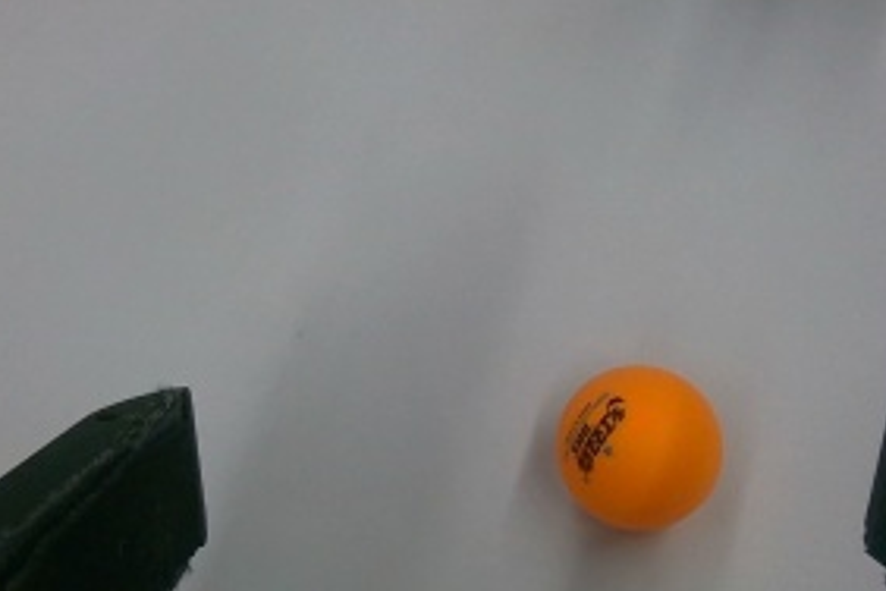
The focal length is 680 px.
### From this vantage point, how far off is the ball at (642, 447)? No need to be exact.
About 16 centimeters from the camera.

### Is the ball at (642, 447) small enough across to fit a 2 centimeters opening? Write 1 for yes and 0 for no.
0

